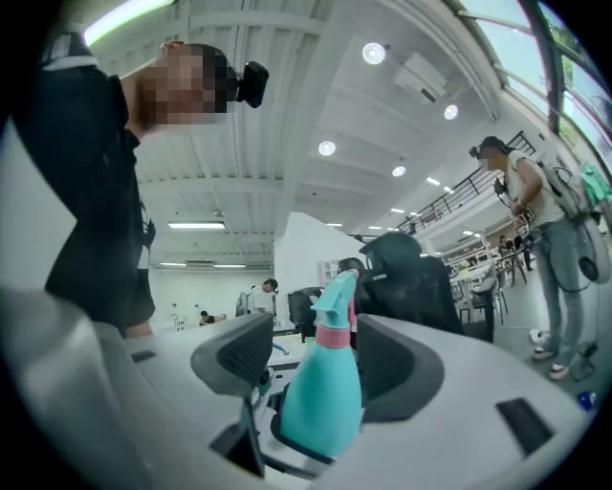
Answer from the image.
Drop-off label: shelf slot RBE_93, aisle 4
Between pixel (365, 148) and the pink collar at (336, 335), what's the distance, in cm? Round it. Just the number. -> 541
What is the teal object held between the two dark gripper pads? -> A spray bottle.
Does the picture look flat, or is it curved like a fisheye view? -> Curved like a fisheye view, with dark corners.
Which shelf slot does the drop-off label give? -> The label gives shelf slot RBE_93.
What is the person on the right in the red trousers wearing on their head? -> A dark cap, but the trousers are bluish-grey, not red.
